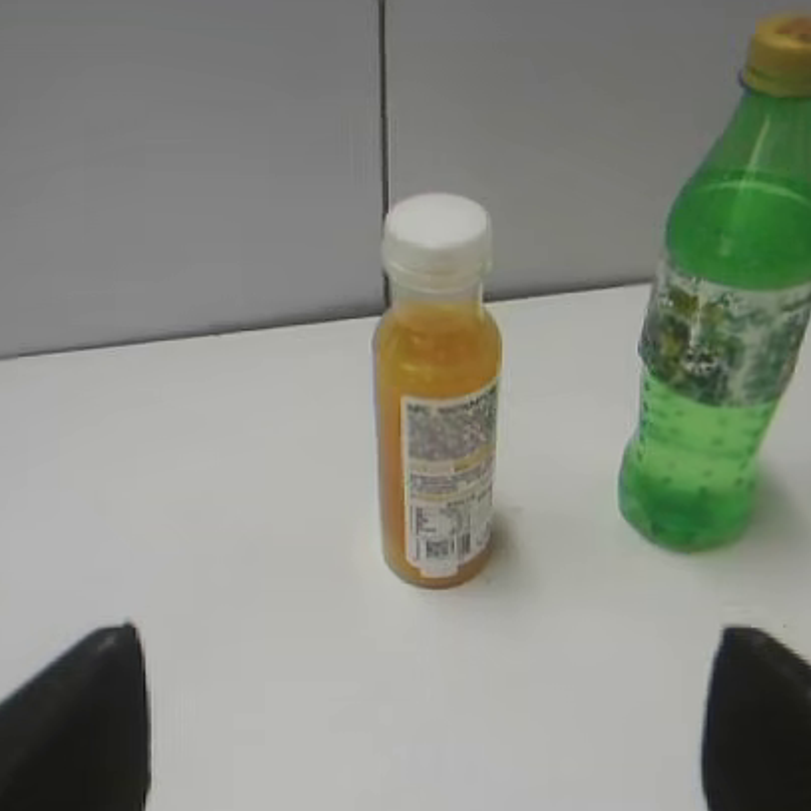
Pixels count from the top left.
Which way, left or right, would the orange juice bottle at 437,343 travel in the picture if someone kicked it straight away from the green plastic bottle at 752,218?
left

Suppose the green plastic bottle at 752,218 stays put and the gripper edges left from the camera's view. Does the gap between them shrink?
no

